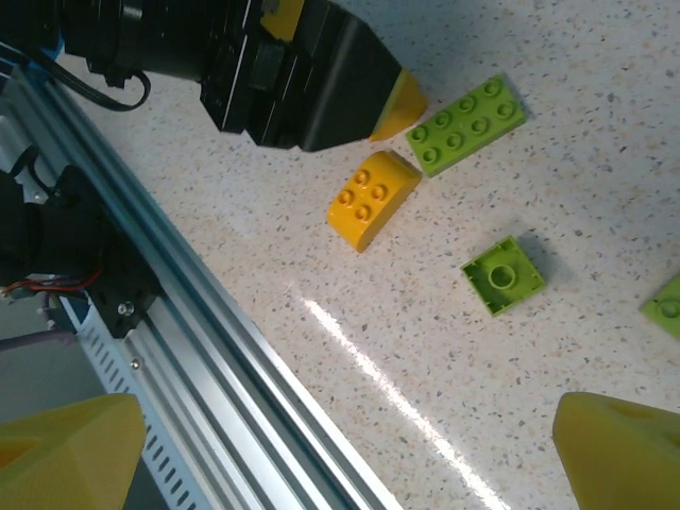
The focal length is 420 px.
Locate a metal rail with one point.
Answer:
(213,351)

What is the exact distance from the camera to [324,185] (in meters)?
0.30

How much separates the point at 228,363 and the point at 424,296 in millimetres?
167

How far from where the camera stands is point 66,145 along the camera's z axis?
1.516ft

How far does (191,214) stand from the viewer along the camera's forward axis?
359 mm

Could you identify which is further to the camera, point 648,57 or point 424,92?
point 424,92

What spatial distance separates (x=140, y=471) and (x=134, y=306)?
14.3cm

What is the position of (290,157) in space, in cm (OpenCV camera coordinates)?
(-3.9, -7.7, 31.6)

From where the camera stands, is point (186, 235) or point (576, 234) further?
point (186, 235)

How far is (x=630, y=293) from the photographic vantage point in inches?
8.21

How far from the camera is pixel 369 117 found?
197 mm

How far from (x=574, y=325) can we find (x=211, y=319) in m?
0.26

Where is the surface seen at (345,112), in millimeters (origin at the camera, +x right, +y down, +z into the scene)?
(2, -66, 187)

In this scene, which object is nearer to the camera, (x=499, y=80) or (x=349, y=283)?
(x=499, y=80)

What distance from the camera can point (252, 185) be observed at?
13.03 inches

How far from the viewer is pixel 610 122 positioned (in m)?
0.22

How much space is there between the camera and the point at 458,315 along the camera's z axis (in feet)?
0.81

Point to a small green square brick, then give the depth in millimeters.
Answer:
(504, 274), 219 millimeters

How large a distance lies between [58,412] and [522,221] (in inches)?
8.96
